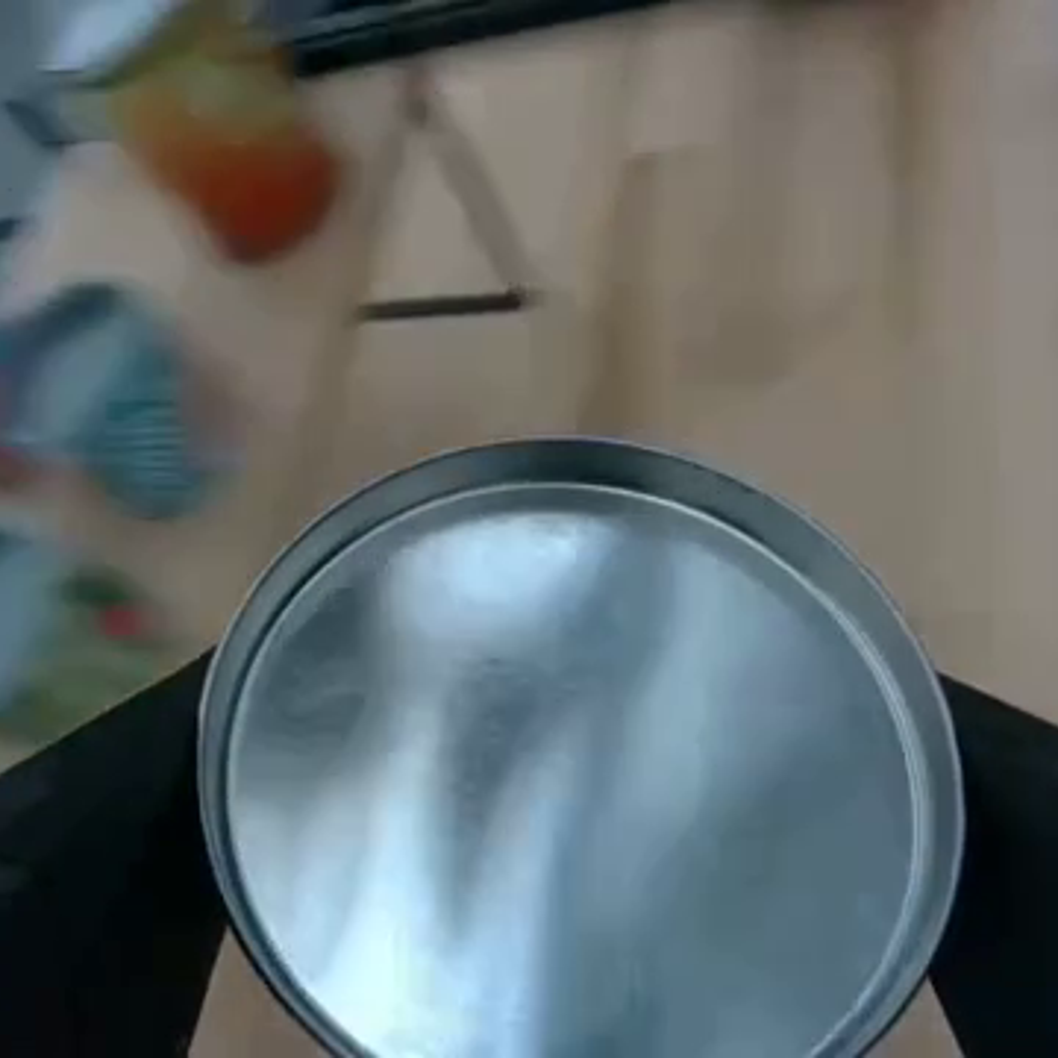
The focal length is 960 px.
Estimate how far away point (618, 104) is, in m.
0.553
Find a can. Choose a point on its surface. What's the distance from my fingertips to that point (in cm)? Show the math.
Where the fingertips would meet: at (576, 705), depth ≈ 11.0 cm
Can: at (583, 809), depth ≈ 8.9 cm
Ahead = object depth - fingertip depth = 8.9 - 11.0 = -2.1 cm
Right of the fingertips ≈ -0.1 cm
Down from the fingertips ≈ 0.6 cm
Total distance = sqrt(ahead^2 + right^2 + down^2) = sqrt((-2.1)^2 + (-0.1)^2 + 0.6^2) = 2.2 cm
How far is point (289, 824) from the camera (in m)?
0.087
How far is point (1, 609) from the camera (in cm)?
26.9
